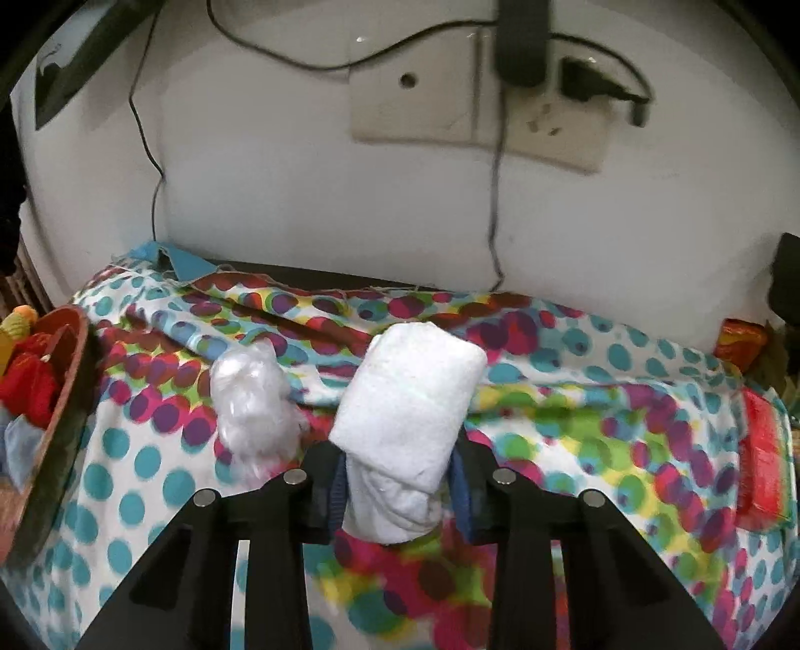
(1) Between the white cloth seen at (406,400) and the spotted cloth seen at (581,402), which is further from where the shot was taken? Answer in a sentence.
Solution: Between the spotted cloth seen at (581,402) and the white cloth seen at (406,400), the greater distance from the camera belongs to the spotted cloth.
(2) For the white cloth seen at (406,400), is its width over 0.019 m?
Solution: yes
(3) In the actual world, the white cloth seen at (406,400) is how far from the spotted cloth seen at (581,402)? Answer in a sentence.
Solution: The real-world distance between the white cloth seen at (406,400) and the spotted cloth seen at (581,402) is approximately 4.4 in.
